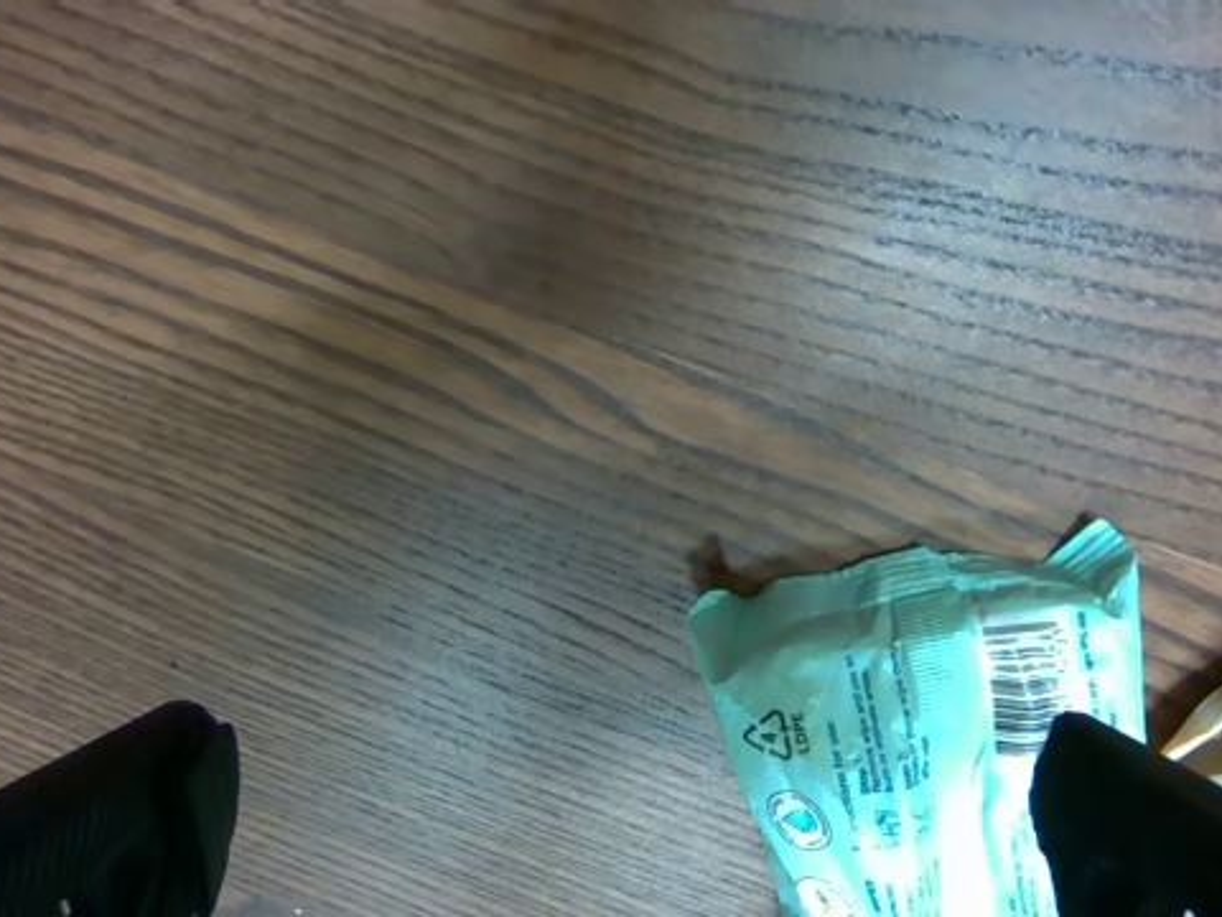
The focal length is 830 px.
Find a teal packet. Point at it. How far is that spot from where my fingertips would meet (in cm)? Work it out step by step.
Where the fingertips would meet: at (609, 753), depth ≈ 9.5 cm
Teal packet: at (897, 671), depth ≈ 14.6 cm
Ahead = object depth − fingertip depth = 14.6 − 9.5 = 5.1 cm
Right of the fingertips ≈ 5.0 cm
Down from the fingertips ≈ 0.4 cm
Straight-line distance = √(ahead² + right² + down²) = √(5.1² + 5.0² + 0.4²) = 7.2 cm
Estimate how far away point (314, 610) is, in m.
0.181
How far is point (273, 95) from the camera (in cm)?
15.1
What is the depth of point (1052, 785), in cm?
9.2
